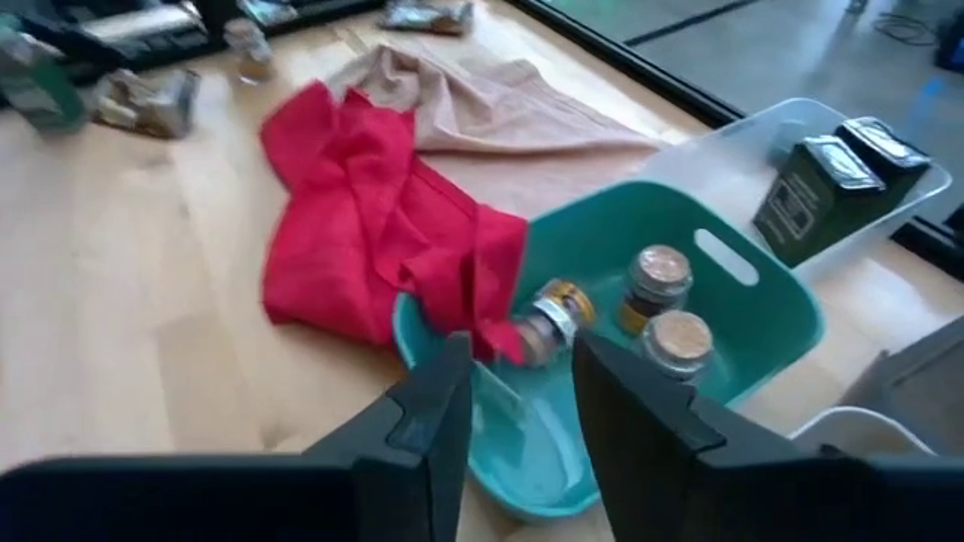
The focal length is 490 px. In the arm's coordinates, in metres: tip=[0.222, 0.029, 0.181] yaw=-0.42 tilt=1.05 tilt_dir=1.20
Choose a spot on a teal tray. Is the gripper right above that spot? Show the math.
Teal tray: at (784, 322)
Where the gripper would land: (528, 498)
Gap right in the image ≈ 0.148 m
Gap up in the image ≈ 0.096 m
Image right, in the arm's axes = (cos(yaw), sin(yaw)) = (cos(-0.42), sin(-0.42)) = (0.913, -0.408)
Image up, in the arm's axes = (-sin(yaw), cos(yaw)) = (0.408, 0.913)
Move = gap right × image right + gap up × image up = 0.148 × (0.913, -0.408) + 0.096 × (0.408, 0.913) = (0.174, 0.027) m
Goal = tip + move = (0.222, 0.029) + (0.174, 0.027) = (0.396, 0.056) m
Length of the move = √(0.174² + 0.027²) = 0.176 m
Lined up (within 0.02 m)? 0.176 ≥ 0.02, so no
